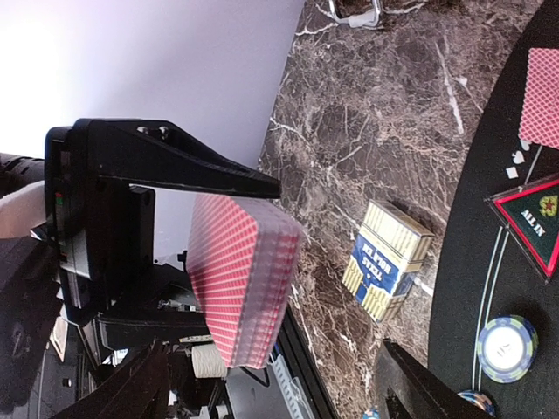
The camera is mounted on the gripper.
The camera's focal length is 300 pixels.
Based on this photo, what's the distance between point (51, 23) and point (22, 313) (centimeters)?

Point (22, 313) lies at a distance from point (51, 23) of about 53.3 centimeters.

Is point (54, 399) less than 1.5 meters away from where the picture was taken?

nope

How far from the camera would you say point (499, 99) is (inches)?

From where the picture was taken, point (499, 99) is about 6.0 inches away.

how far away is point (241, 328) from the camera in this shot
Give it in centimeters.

The distance from the camera to point (241, 328) is 10.0 centimeters.

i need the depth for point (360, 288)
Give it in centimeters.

Point (360, 288) sits 26.2 centimeters from the camera.

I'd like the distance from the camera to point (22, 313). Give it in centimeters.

Point (22, 313) is at a depth of 6.2 centimeters.

